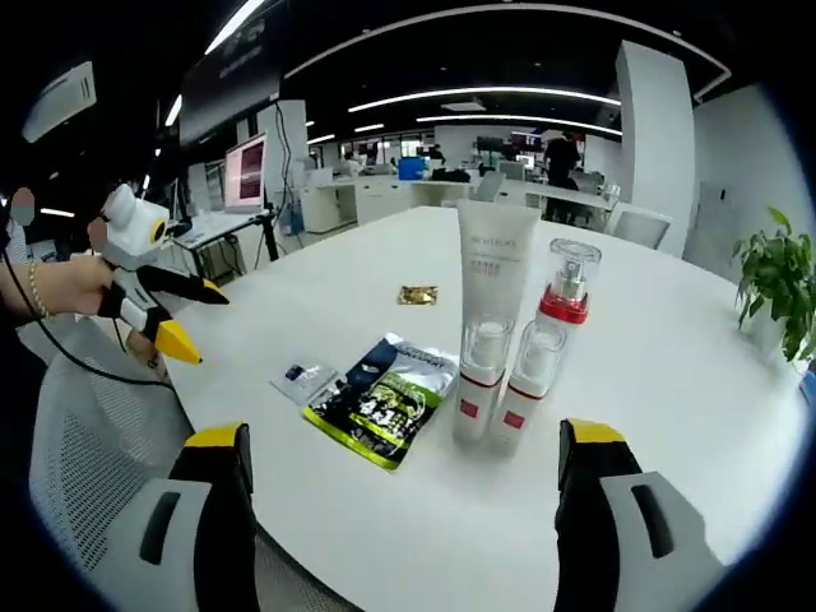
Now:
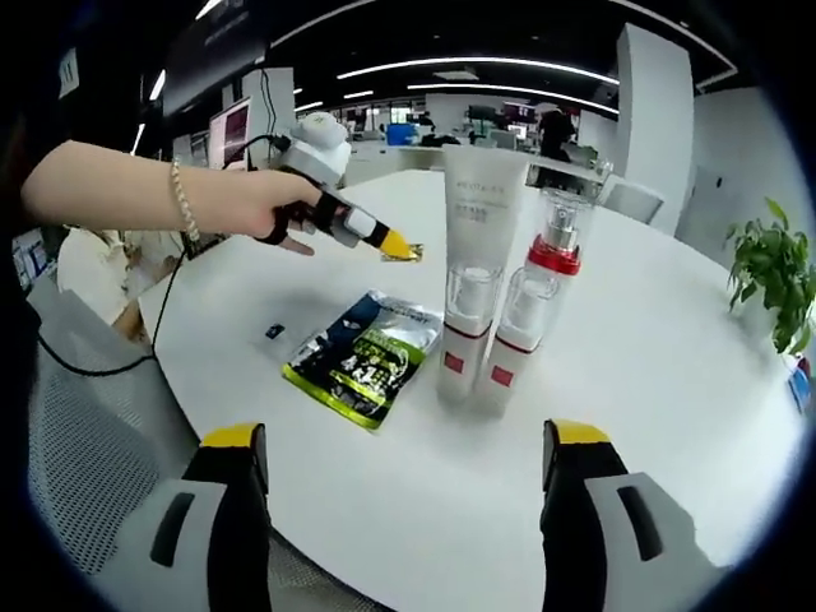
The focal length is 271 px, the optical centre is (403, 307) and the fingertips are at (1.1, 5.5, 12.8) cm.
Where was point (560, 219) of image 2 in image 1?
[569, 271]
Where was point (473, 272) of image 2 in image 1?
[488, 327]
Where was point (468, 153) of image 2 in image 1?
[482, 210]
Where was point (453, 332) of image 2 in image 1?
[468, 381]
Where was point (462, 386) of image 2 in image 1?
[476, 429]
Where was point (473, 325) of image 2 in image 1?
[487, 376]
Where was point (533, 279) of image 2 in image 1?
[543, 332]
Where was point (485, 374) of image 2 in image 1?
[498, 418]
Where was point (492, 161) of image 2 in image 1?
[504, 217]
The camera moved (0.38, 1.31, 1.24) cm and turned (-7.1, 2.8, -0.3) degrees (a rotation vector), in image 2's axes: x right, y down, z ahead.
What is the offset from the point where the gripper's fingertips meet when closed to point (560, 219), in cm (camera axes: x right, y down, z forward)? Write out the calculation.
Same point in image 1: (569, 271)
Lens distortion: too large to triangulate
Estimated depth: about 14.8 cm
Right of the camera: about 10.2 cm
Down from the camera: about -5.7 cm
From the fingertips = (right, down, depth) - fingertips = (10.2, -5.7, 14.8) - (1.1, 5.5, 12.8) = (9.1, -11.2, 2.0) cm
Between the fingers? no
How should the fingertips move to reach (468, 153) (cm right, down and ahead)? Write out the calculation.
Same point in image 1: (482, 210)
Lens distortion: too large to triangulate
Estimated depth: about 15.8 cm
Right of the camera: about 4.4 cm
Down from the camera: about -10.4 cm
From the fingertips = (right, down, depth) - fingertips = (4.4, -10.4, 15.8) - (1.1, 5.5, 12.8) = (3.3, -15.9, 3.0) cm
Between the fingers? no
